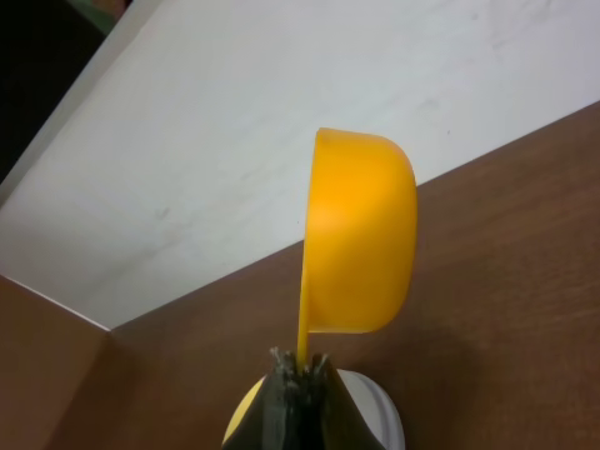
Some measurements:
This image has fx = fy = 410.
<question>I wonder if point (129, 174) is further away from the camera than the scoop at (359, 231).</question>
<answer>Yes</answer>
